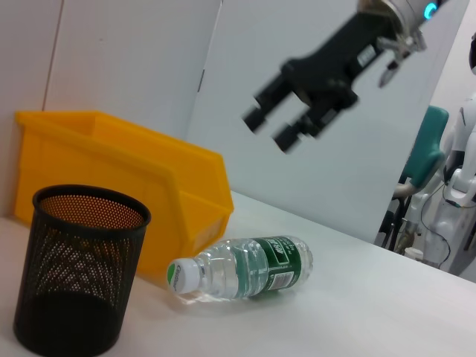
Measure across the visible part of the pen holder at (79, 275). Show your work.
Physical size ≈ 7.6 cm
Edges: (24, 264), (132, 281)
Apparent size = √((132 − 24)² + (281 − 264)²) = 109 px
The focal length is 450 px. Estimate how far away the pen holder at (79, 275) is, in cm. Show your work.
Distance from the camera = focal length × physical size / apparent size = 450 × 7.6 / 109 = 31.4 cm
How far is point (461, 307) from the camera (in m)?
0.630
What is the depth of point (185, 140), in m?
0.898
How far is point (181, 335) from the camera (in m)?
0.390
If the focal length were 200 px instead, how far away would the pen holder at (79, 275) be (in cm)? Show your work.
Distance from the camera = focal length × physical size / apparent size = 200 × 7.6 / 109 = 13.9 cm
